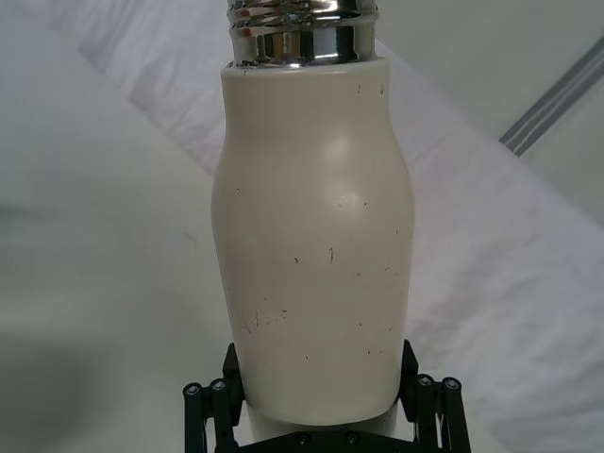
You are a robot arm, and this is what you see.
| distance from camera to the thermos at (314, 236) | 107 mm |
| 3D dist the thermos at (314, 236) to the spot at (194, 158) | 561 mm |
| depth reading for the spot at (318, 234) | 107 mm |
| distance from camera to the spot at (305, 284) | 114 mm |
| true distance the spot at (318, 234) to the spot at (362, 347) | 48 mm |
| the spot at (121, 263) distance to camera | 333 mm |
